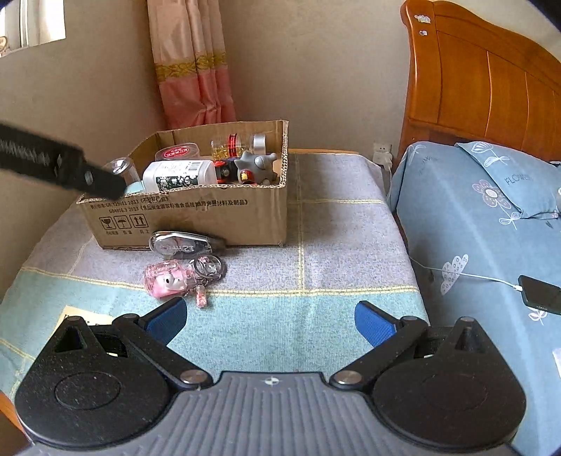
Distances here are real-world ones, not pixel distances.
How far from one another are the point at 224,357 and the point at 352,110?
1.092 m

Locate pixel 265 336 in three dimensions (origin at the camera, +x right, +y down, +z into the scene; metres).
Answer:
(-0.005, 0.081, 0.212)

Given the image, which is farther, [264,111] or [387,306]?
[264,111]

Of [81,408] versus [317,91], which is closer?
[81,408]

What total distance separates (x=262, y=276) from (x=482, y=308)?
46.0cm

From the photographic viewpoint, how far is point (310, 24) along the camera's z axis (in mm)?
760

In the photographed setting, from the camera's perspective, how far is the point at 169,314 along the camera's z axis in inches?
4.26

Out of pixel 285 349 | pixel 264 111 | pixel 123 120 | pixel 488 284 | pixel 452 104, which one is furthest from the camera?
pixel 264 111

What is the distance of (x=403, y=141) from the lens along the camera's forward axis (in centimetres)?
89.2

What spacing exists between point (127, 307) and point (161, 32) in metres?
0.781

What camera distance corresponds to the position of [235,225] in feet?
0.876

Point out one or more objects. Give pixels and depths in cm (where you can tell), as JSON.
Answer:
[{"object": "wooden headboard", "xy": [483, 81]}, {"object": "cardboard box", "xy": [197, 214], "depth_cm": 25.9}, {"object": "blue sheet", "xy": [472, 238], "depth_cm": 45.6}, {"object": "pink keychain", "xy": [168, 279], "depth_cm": 23.2}, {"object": "cable", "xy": [488, 277]}, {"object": "white bottle", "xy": [181, 175], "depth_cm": 27.8}]

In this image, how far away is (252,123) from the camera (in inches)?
16.80

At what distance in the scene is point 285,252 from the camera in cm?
28.5

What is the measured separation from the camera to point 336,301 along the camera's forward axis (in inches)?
9.23

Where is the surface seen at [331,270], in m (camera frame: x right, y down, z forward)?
(0.062, 0.031, 0.262)

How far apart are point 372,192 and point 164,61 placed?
72.3cm

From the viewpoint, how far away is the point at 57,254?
0.296 meters
